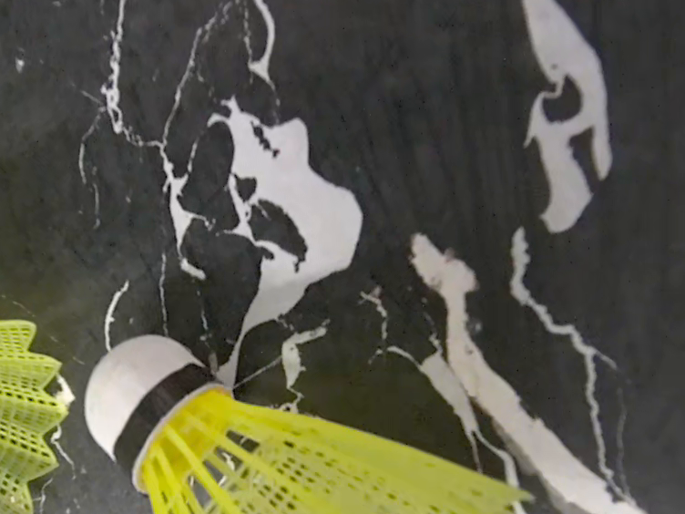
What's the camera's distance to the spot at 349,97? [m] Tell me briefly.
Around 0.128 metres.
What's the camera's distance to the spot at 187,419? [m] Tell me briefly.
Around 0.108 metres.
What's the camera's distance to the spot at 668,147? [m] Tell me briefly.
Around 0.122 metres.
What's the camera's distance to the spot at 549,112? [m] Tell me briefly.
Around 0.124 metres.
